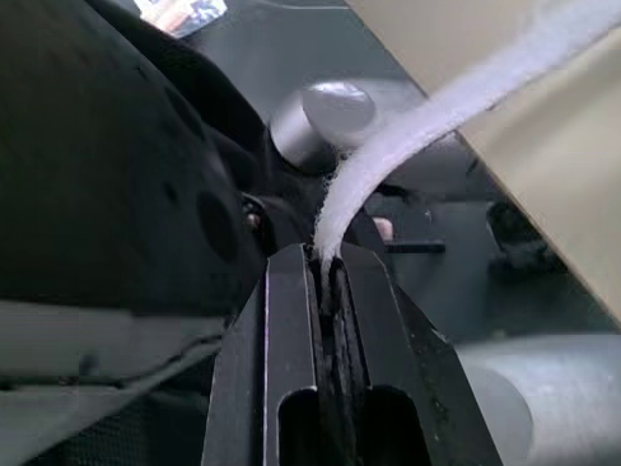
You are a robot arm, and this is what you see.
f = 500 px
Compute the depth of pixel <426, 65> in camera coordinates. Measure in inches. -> 8.7 in.
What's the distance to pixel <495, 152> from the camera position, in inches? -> 7.6 in.
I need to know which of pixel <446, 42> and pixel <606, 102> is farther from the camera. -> Pixel <446, 42>.
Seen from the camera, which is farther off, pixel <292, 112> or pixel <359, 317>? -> Pixel <292, 112>.
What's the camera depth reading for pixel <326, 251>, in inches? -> 3.5 in.
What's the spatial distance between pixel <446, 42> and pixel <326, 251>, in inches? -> 6.5 in.
